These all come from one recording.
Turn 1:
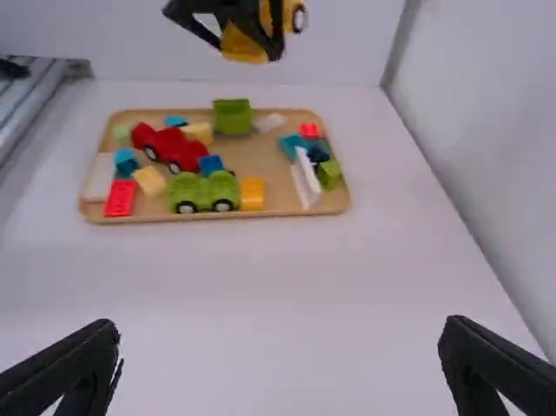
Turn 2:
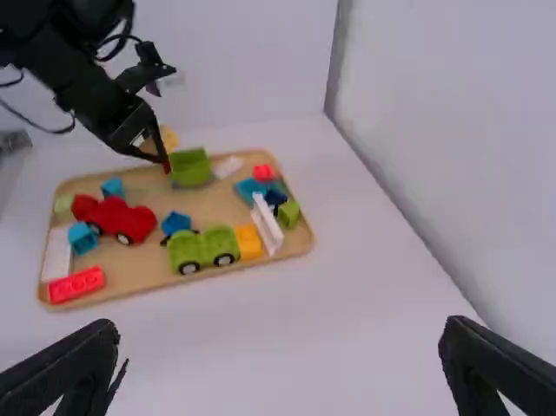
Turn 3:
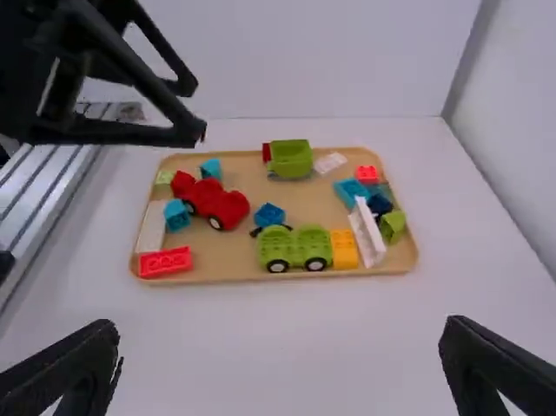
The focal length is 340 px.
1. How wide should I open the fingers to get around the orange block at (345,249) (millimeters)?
34
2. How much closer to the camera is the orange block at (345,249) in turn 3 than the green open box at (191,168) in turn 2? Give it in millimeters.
140
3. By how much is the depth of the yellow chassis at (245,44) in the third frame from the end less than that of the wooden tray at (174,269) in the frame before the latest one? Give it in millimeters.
129
